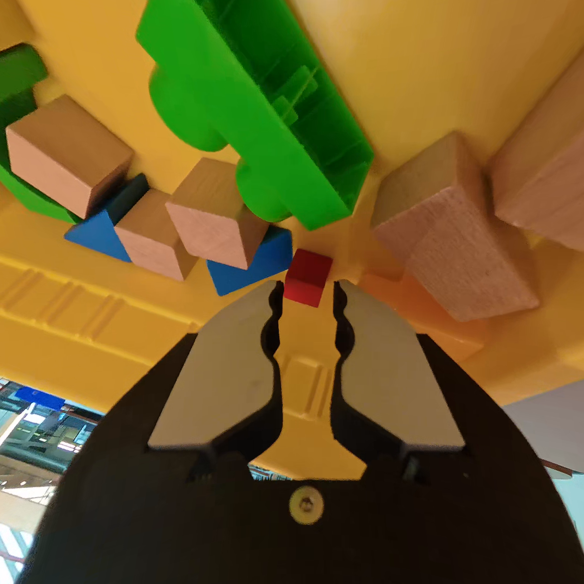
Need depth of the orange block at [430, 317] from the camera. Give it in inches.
about 4.8 in

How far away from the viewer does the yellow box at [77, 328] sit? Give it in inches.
about 5.8 in

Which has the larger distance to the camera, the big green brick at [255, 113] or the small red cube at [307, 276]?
the small red cube

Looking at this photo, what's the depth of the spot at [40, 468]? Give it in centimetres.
about 468.4 cm

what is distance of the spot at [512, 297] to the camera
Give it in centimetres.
about 9.5 cm

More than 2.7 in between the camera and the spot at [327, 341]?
yes

